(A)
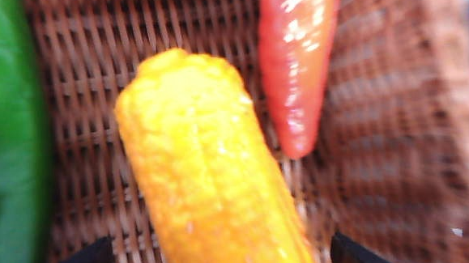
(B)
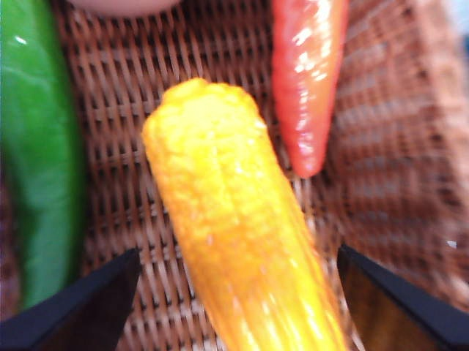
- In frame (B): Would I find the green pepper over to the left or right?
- Left.
